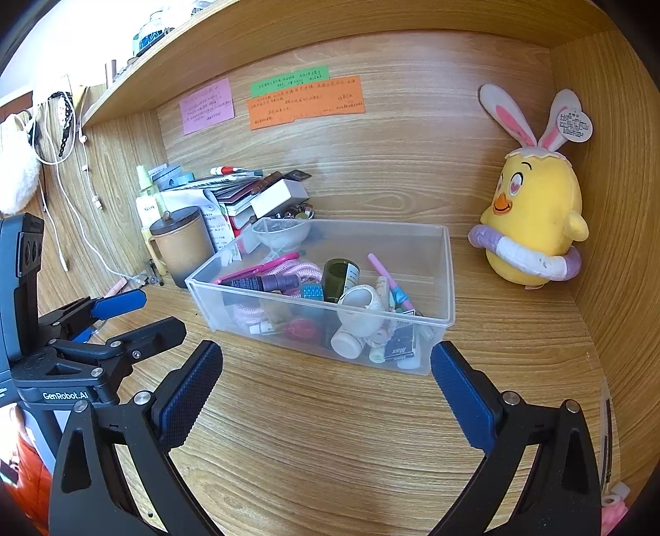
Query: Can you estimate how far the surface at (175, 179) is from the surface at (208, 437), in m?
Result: Roughly 0.511 m in a straight line.
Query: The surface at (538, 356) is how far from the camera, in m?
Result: About 0.180 m from the camera.
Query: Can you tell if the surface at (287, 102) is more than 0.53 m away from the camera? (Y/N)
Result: N
